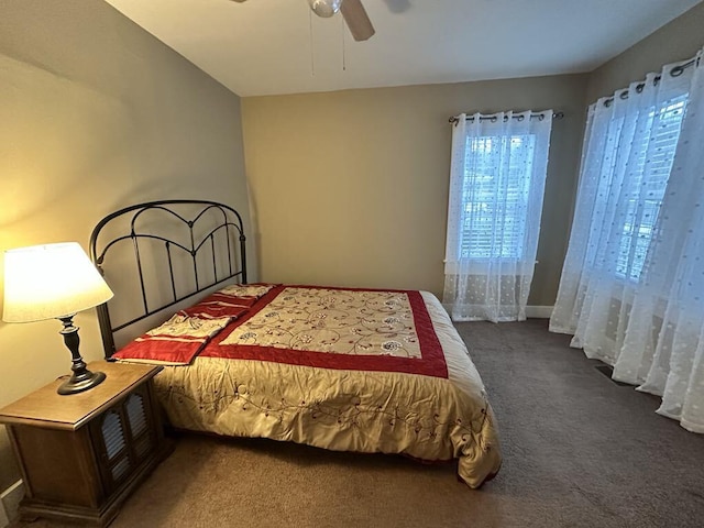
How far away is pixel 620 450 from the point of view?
169 centimetres

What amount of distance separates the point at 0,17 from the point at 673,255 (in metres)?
3.79

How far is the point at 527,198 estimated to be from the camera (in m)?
3.10

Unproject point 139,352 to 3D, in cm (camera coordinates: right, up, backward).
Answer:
(-119, -49, -169)

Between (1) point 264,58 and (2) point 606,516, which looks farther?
(1) point 264,58

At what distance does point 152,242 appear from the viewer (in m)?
2.14

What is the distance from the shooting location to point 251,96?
3.31 m

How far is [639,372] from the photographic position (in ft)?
7.27

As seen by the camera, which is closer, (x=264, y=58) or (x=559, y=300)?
(x=264, y=58)

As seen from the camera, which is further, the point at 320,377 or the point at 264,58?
the point at 264,58

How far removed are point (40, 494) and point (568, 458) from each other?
2558 mm

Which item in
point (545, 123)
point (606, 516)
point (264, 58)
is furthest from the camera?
point (545, 123)

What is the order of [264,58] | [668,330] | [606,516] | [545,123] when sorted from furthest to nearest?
[545,123]
[264,58]
[668,330]
[606,516]

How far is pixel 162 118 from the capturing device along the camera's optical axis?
7.19 feet

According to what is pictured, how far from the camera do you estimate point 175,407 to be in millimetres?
1675

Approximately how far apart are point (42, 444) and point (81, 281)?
69 cm

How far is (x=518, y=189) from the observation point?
3.10 metres

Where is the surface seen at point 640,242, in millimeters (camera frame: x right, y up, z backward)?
(2145, 159, -2248)

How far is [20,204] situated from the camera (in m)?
1.39

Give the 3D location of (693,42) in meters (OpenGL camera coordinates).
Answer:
(2.17, 1.41, -1.92)

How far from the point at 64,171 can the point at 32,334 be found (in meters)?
0.83

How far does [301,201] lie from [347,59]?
1469 mm

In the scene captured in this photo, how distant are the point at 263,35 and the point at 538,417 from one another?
3179 mm
